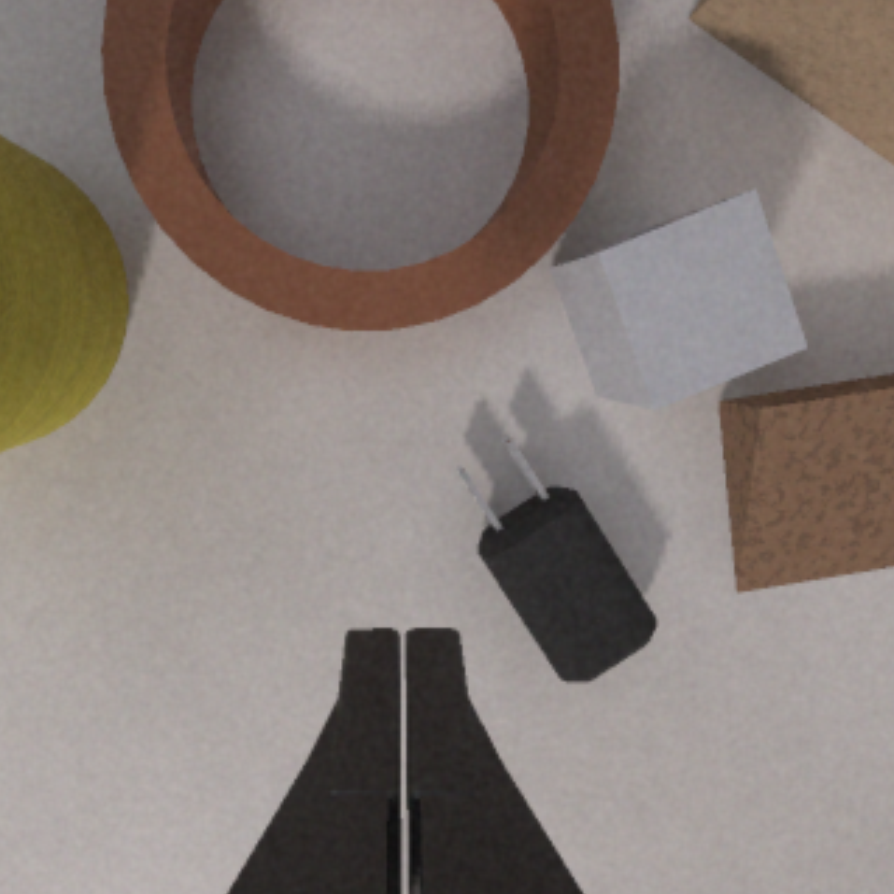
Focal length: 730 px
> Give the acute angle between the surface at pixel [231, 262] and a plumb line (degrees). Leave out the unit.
90
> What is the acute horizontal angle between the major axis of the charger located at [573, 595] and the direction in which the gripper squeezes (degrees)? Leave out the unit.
58
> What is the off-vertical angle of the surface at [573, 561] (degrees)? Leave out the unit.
90
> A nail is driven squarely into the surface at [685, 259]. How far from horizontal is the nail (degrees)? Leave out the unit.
90
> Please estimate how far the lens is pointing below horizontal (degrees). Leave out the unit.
78
